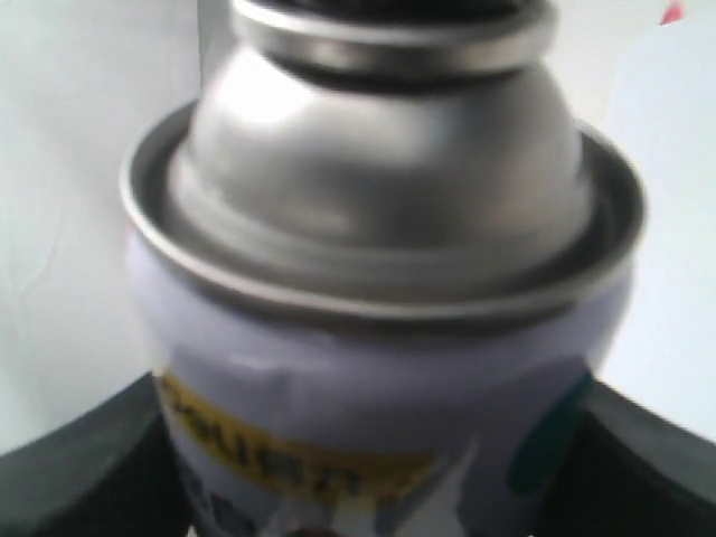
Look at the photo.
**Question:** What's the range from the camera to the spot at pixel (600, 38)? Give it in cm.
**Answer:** roughly 33.3 cm

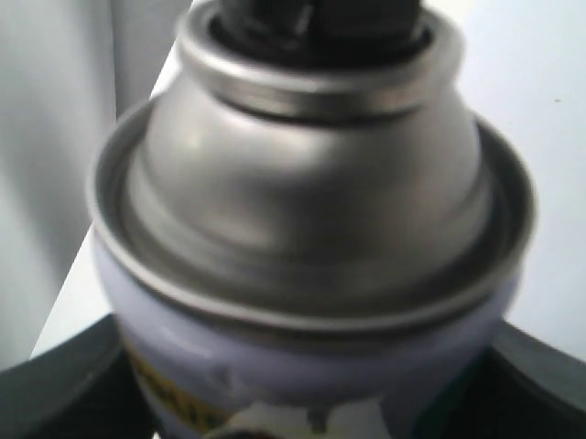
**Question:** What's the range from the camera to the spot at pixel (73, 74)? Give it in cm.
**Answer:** roughly 60.5 cm

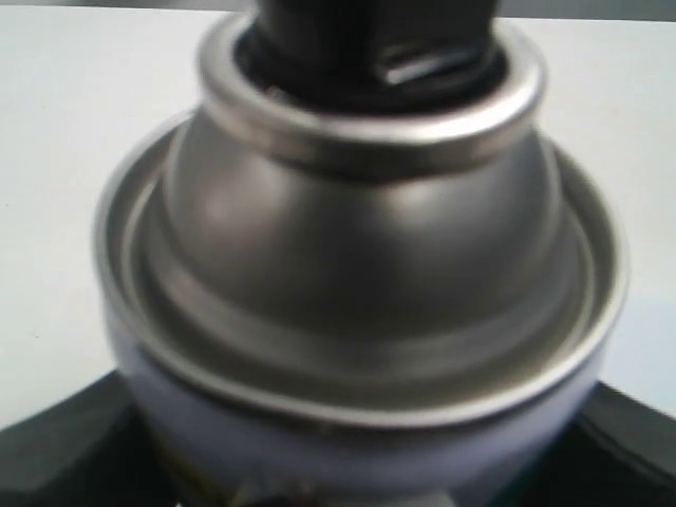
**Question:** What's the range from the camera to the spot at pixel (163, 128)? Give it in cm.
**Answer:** roughly 29.9 cm

